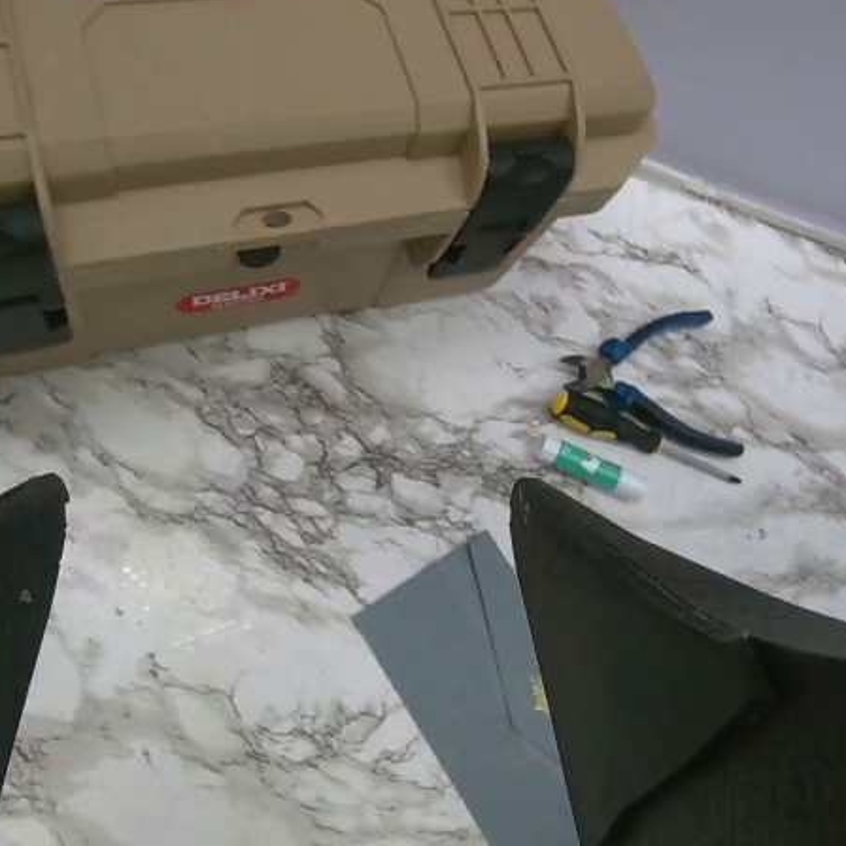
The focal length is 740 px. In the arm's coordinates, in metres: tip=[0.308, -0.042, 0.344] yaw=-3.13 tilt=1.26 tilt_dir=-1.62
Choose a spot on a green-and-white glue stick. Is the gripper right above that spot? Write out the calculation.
Green-and-white glue stick: at (556, 454)
Where the gripper would land: (210, 633)
Error right in the image: about 0.238 m
Error up in the image: about 0.124 m
Image right, in the arm's axes = (cos(yaw), sin(yaw)) = (cos(-3.13), sin(-3.13)) = (-1.000, -0.012)
Image up, in the arm's axes = (-sin(yaw), cos(yaw)) = (0.012, -1.000)
Move = error right * image right + error up * image up = 0.238 * (-1.000, -0.012) + 0.124 * (0.012, -1.000) = (-0.237, -0.127) m
Goal = tip + move = (0.308, -0.042) + (-0.237, -0.127) = (0.071, -0.169) m
Length of the move = sqrt((-0.237)^2 + (-0.127)^2) = 0.269 m
Lined up (within 0.02 m)? 0.269 >= 0.02, so no
